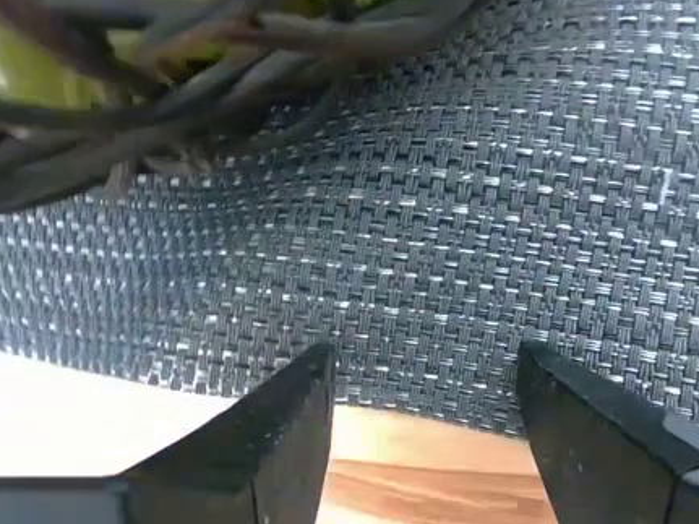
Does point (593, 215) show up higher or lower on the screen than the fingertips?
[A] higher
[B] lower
[A]
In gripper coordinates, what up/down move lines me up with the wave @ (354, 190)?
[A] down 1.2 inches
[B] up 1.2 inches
[B]
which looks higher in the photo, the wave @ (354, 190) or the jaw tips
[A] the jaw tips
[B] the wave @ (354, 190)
[B]
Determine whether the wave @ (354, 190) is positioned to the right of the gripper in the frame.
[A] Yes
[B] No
[B]
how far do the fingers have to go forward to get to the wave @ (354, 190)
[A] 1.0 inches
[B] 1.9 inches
[A]
